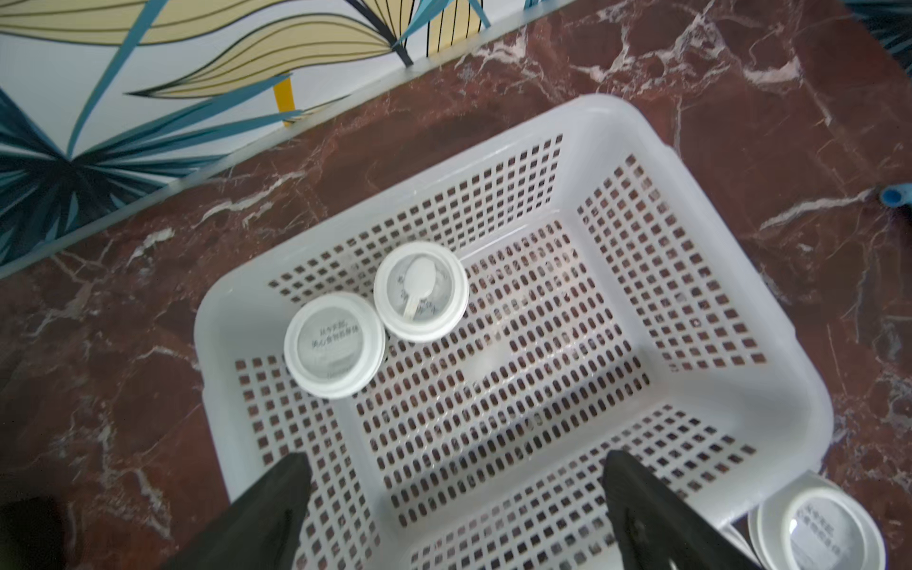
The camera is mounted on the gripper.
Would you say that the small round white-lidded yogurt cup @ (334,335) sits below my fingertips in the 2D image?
No.
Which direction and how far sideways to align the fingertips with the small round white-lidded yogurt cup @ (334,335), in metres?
Estimate: 0.088 metres to the left.
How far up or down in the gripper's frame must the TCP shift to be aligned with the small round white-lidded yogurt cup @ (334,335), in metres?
The gripper's vertical error to the small round white-lidded yogurt cup @ (334,335), expressed in its own frame, is 0.049 metres down.
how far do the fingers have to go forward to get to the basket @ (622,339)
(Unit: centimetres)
18.4 centimetres more.
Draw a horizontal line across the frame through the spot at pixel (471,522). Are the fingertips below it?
No.
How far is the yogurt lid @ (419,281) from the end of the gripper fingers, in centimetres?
Approximately 15.7 centimetres.
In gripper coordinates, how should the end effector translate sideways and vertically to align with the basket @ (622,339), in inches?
In the tool frame, pointing the fingers straight at the basket @ (622,339) calls for a shift of 6.2 inches to the right and 3.6 inches down.
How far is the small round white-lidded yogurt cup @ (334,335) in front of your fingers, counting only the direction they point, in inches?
Around 5.1 inches to go.
